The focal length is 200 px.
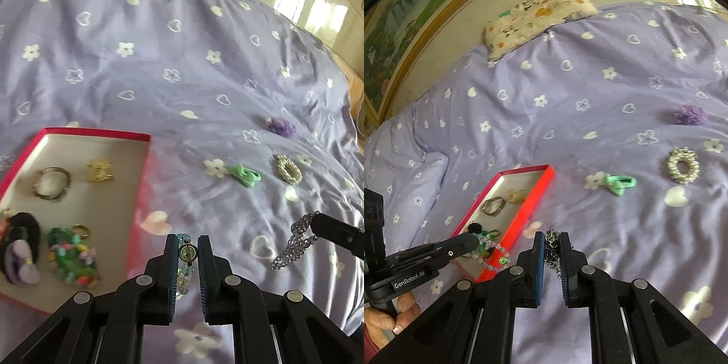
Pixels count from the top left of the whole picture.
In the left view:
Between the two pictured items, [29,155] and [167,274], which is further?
[29,155]

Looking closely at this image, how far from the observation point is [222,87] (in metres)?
0.525

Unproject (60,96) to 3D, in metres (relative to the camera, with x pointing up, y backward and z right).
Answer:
(0.191, -0.369, -0.269)

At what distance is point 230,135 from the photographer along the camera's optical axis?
15.95 inches

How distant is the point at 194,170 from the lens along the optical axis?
1.068ft

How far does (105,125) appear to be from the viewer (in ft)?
1.195

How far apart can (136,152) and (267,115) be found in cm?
39.5

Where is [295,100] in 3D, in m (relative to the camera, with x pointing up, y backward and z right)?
(0.282, -0.583, 0.386)

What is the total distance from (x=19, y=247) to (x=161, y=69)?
488 mm

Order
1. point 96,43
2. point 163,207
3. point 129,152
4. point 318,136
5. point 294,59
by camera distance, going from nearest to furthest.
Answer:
point 163,207 → point 129,152 → point 96,43 → point 294,59 → point 318,136

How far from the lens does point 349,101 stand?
0.638 m

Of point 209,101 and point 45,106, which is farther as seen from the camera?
point 209,101

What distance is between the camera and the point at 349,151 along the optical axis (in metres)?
0.622

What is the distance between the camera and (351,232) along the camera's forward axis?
0.115 m

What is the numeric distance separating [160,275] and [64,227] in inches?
7.74

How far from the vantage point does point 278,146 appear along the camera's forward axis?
43.0 cm

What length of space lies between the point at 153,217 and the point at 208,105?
1.082 ft
